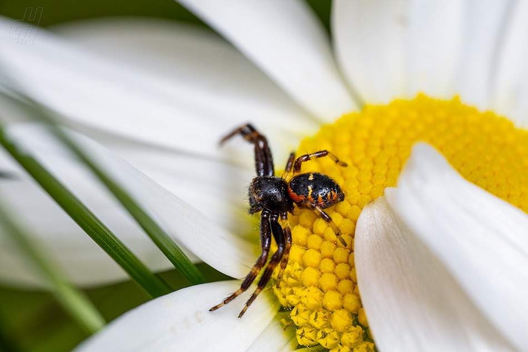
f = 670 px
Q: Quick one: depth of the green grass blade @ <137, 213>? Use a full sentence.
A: The camera depth at the green grass blade @ <137, 213> is 2.6 cm.
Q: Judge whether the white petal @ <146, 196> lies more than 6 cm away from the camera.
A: no
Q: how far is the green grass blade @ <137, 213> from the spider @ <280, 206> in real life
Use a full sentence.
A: The distance of the spider @ <280, 206> from the green grass blade @ <137, 213> is about 1.1 cm.
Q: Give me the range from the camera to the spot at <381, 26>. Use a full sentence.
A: Relative to the camera, the spot at <381, 26> sits at a depth of 3.8 cm.
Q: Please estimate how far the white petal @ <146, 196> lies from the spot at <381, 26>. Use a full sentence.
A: Measured in 3D, the distance from the white petal @ <146, 196> to the spot at <381, 26> is 1.8 cm.
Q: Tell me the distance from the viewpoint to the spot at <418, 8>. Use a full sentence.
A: The range from the camera to the spot at <418, 8> is 3.7 cm.
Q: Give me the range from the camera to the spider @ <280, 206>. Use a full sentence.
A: The camera's distance to the spider @ <280, 206> comes out to 3.5 cm.
